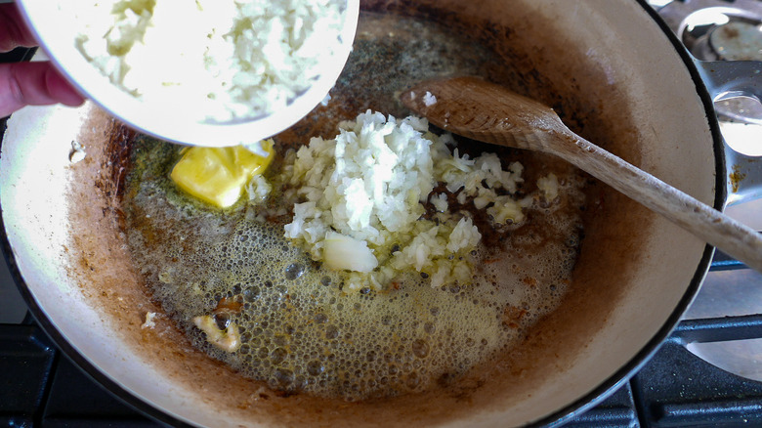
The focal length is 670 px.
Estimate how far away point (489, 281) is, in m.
0.319
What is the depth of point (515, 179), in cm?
34.2
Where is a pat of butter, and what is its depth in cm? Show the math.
Position in the image: (220, 171)
Opposite edges: (175, 183), (272, 159)
Size in pixels = sqrt((272 - 175)^2 + (183 - 159)^2) = 100 px
Real size ≈ 4.9 cm
Distance = focal length * real size / size in pixels = 670 * 4.9 / 100 = 32.8 cm
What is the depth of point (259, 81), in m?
0.276
